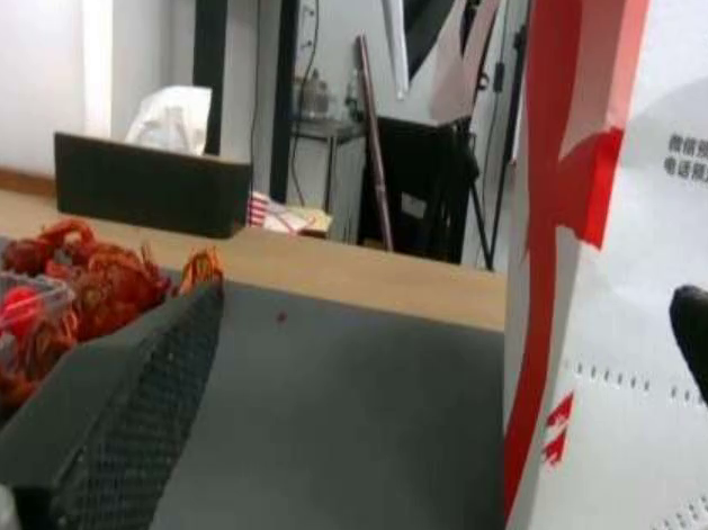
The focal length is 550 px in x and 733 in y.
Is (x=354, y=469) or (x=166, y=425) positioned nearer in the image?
(x=166, y=425)

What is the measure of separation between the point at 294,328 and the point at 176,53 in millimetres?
645

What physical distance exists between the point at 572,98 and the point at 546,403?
0.091 metres

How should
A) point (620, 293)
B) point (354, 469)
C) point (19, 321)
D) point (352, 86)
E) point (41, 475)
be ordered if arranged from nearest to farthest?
point (41, 475) < point (620, 293) < point (354, 469) < point (19, 321) < point (352, 86)

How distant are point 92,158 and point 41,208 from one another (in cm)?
9.7

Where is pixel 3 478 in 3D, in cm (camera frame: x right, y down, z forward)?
(-4.3, 2.0, 7.0)

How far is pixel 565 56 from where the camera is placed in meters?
0.225

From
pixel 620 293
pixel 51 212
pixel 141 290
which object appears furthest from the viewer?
pixel 51 212

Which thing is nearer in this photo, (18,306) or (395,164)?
(18,306)

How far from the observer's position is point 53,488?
0.226 feet

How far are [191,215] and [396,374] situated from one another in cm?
40.5

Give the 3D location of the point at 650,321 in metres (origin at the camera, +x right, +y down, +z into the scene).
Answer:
(0.104, 0.015, 0.183)

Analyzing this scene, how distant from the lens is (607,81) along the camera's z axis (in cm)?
18.0

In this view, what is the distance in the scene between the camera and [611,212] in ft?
0.594

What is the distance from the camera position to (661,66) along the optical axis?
0.561ft

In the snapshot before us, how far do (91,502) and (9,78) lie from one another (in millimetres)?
886

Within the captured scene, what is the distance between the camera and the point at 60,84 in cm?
80.0

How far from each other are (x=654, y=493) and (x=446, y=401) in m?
0.224

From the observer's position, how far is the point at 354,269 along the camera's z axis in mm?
712

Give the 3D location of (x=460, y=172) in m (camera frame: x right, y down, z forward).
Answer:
(0.450, -0.287, 2.267)

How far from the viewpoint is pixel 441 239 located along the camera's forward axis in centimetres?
242.2

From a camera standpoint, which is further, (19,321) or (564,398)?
(19,321)

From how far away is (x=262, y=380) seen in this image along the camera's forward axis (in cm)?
40.6
